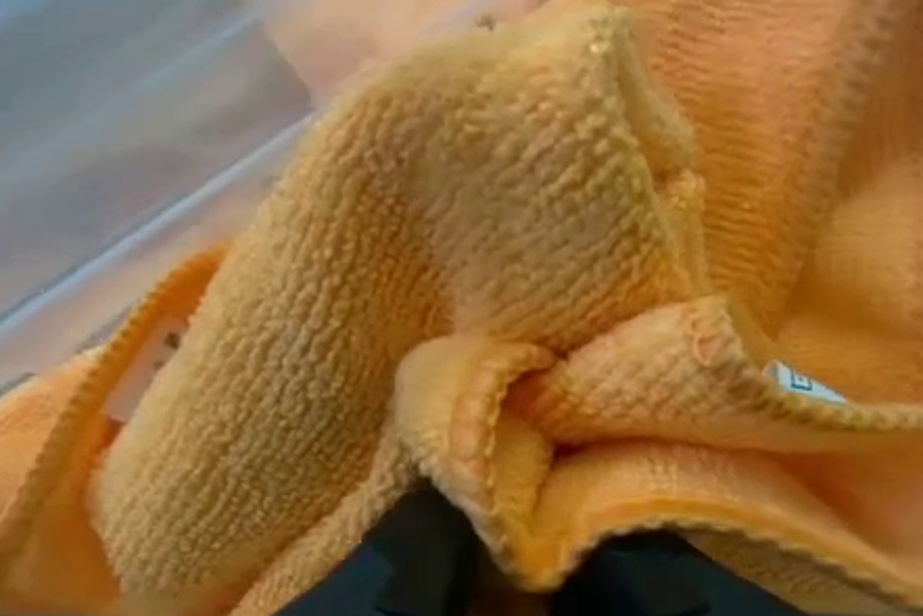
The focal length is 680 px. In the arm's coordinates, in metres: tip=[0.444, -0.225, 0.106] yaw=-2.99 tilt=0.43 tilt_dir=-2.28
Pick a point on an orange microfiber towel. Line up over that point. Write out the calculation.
Orange microfiber towel: at (665, 272)
Going straight down, the gripper lands at: (367, 408)
Error right in the picture ≈ 0.012 m
Error up in the picture ≈ 0.034 m
Picture right, in the arm's axes = (cos(yaw), sin(yaw)) = (cos(-2.99), sin(-2.99)) = (-0.989, -0.151)
Picture up, in the arm's axes = (-sin(yaw), cos(yaw)) = (0.151, -0.989)
Move = error right * picture right + error up * picture up = 0.012 * (-0.989, -0.151) + 0.034 * (0.151, -0.989) = (-0.007, -0.035) m
Goal = tip + move = (0.444, -0.225) + (-0.007, -0.035) = (0.437, -0.260) m
Distance to move = sqrt((-0.007)^2 + (-0.035)^2) = 0.036 m
Lined up already (within 0.02 m)? 0.036 >= 0.02, so no
